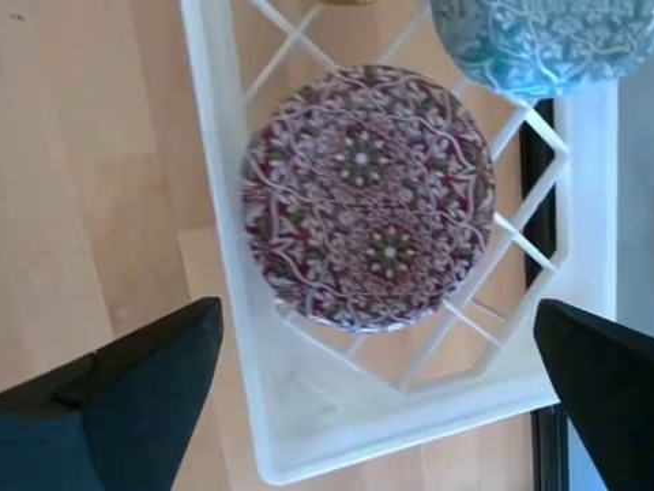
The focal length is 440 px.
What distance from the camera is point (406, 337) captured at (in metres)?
0.323

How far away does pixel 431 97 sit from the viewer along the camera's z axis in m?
0.098

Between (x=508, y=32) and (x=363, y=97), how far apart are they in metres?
0.041

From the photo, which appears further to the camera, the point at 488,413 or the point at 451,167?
the point at 488,413

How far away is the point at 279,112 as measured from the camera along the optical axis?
9.6 cm

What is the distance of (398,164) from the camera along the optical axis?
9.9 cm

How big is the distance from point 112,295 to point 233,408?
108 mm

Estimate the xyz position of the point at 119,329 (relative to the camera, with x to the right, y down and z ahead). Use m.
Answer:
(-0.126, 0.051, 0.274)

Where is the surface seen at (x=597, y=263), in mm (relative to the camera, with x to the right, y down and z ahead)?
(102, 7, 162)

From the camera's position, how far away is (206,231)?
27.6 cm

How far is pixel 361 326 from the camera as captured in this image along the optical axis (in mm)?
105

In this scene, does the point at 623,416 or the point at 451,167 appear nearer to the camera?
the point at 623,416

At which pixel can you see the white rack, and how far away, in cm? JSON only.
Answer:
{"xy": [266, 396], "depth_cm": 13.8}

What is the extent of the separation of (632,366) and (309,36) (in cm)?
25.4

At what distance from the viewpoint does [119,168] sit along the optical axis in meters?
0.258

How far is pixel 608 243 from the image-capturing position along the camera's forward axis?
0.519 feet

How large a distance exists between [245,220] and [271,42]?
7.94 inches

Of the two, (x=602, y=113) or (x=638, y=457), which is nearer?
(x=638, y=457)
